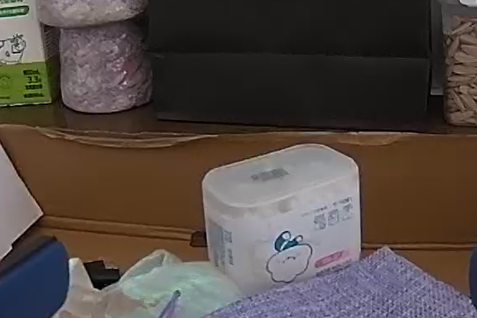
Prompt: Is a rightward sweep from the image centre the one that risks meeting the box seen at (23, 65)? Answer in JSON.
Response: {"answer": "no"}

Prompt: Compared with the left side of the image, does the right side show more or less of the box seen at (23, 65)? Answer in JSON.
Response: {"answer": "less"}

